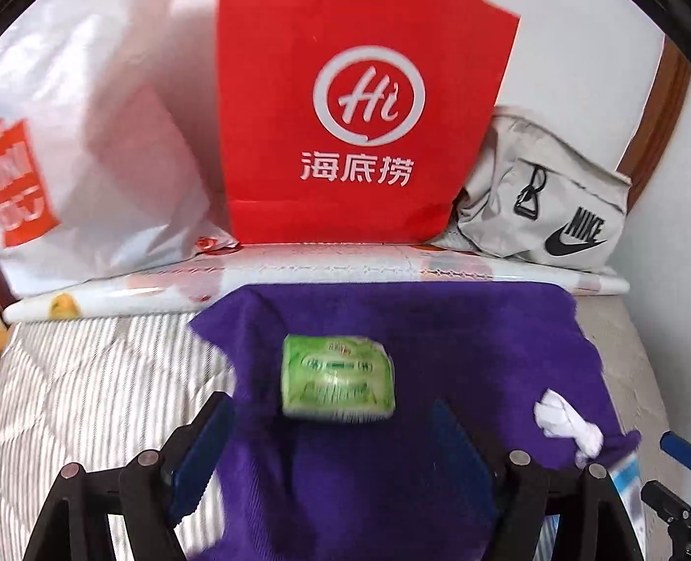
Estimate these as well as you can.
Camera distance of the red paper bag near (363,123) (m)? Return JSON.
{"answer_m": 0.214}
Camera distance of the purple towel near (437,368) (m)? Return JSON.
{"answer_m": 0.232}
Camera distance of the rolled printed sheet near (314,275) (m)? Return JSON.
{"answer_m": 0.231}
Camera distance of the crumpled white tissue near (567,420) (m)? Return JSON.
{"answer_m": 0.197}
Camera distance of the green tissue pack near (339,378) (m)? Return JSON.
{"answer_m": 0.185}
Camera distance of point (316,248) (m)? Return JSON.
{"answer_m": 0.270}
